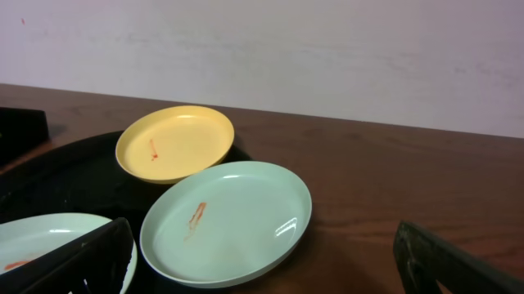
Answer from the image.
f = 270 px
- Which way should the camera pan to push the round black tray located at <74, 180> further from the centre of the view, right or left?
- Right
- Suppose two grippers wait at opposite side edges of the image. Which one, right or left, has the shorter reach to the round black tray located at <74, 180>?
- Left
